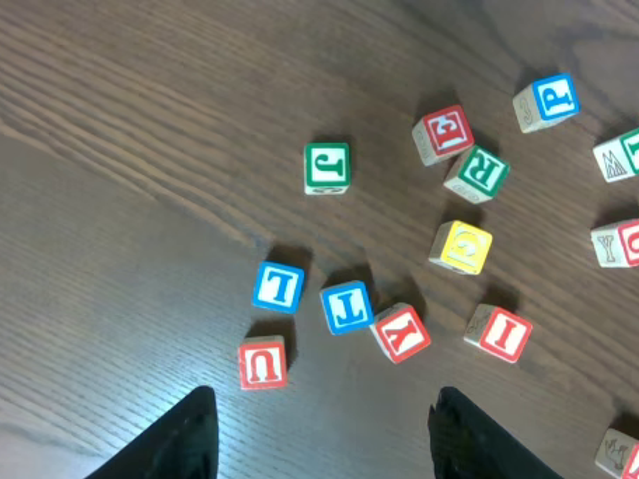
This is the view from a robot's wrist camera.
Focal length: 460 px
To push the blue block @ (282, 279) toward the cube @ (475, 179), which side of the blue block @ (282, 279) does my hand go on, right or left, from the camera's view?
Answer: left
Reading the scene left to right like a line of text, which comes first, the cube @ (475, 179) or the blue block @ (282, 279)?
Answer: the blue block
